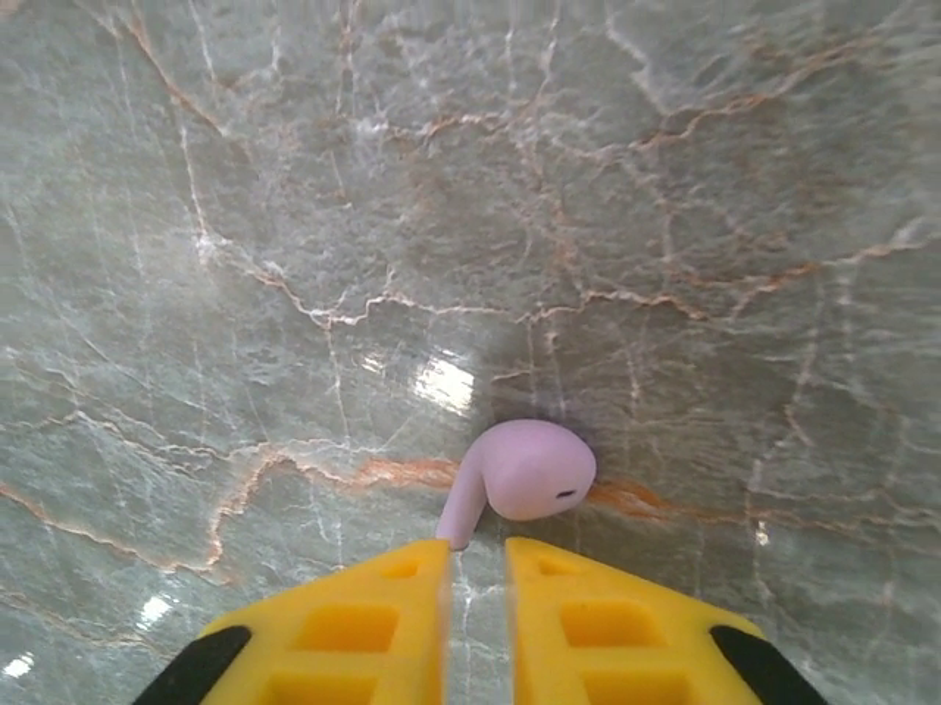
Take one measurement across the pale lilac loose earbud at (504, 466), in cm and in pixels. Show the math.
True span: about 1.4 cm
Edge pixels: (490, 428), (524, 520)
Span in the image = sqrt((524 - 490)^2 + (520 - 428)^2) = 98 px
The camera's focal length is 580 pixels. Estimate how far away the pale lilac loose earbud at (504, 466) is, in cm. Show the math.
Depth = focal length * true span / span in the image = 580 * 1.4 / 98 = 8.3 cm
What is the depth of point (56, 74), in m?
0.101
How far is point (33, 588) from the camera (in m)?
0.167
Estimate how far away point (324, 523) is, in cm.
11.4
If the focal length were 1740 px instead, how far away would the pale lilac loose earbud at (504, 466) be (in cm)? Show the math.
Depth = focal length * true span / span in the image = 1740 * 1.4 / 98 = 24.9 cm
